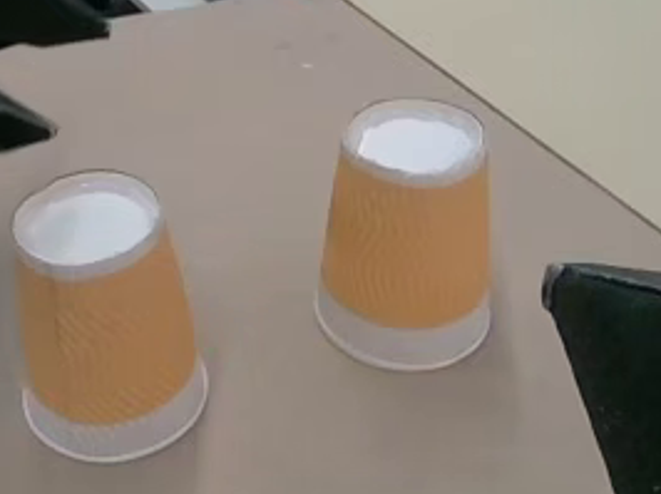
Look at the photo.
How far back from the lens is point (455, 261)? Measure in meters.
0.370m
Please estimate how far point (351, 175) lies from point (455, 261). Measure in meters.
0.049m
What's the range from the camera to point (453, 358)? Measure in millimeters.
391mm
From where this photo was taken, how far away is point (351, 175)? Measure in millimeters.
364mm
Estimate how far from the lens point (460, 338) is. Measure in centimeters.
39.0cm
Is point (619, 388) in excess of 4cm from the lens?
yep
